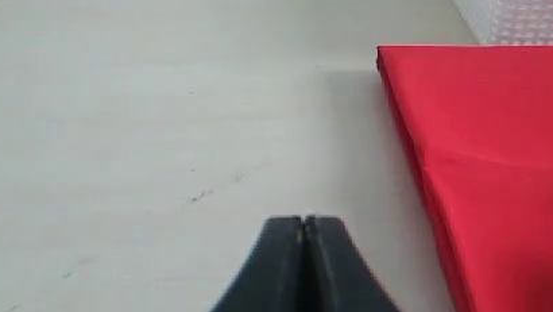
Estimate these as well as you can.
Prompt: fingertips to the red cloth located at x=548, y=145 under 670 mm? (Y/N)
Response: Y.

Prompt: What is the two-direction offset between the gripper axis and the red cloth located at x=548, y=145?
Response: 145 mm to the right and 100 mm down.

